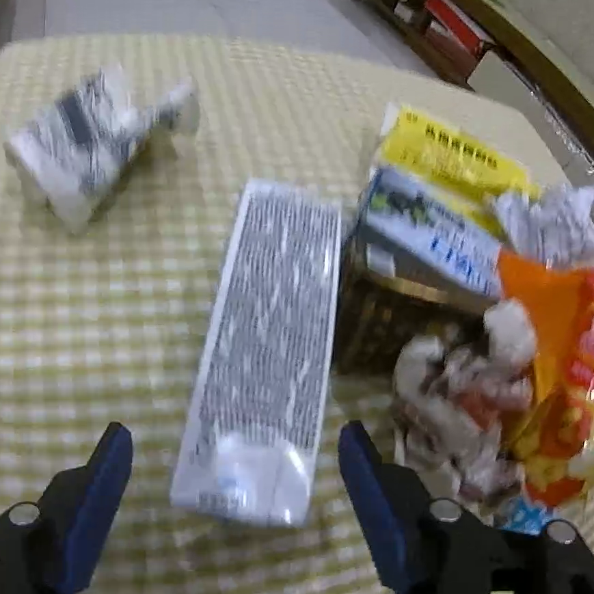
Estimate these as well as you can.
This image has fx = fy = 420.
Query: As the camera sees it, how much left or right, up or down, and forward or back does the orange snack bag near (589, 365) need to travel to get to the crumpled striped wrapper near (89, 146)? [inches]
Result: 7.9 inches to the left / 3.6 inches up / 1.5 inches forward
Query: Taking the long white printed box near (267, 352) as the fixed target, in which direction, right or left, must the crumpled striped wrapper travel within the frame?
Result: right
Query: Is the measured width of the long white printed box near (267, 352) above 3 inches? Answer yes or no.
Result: no
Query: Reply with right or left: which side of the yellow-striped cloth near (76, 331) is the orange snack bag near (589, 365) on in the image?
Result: right
